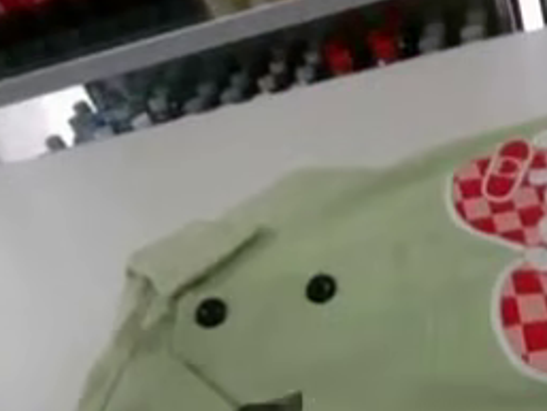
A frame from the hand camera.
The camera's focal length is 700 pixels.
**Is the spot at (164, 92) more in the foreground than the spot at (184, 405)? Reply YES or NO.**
NO

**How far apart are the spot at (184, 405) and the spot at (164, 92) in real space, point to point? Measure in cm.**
117.0 centimetres

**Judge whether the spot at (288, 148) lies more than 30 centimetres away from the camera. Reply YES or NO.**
YES

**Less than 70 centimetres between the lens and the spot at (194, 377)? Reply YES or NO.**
YES

